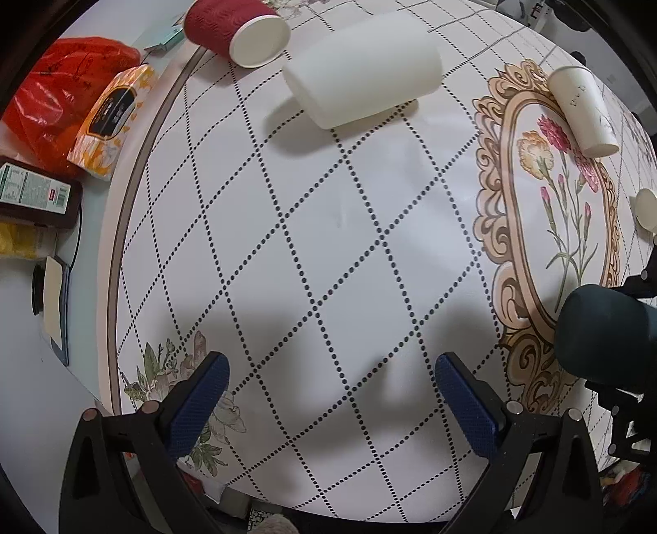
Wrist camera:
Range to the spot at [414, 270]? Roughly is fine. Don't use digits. Twenty-five centimetres.
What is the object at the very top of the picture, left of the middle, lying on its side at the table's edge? A red paper cup
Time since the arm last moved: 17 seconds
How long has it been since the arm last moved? It has been 17 seconds since the arm last moved.
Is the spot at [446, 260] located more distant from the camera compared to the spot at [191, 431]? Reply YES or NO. YES.
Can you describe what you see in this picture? Your gripper is open over a round table with a white, dotted-diamond and floral-patterned cover, with several cups lying on it, a second dark gripper at the right, and bags and packets on a surface at the left.
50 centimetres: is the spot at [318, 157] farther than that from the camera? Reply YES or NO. NO.
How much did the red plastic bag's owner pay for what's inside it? Can't tell from the photo
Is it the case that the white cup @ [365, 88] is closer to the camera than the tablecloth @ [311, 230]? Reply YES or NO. YES.
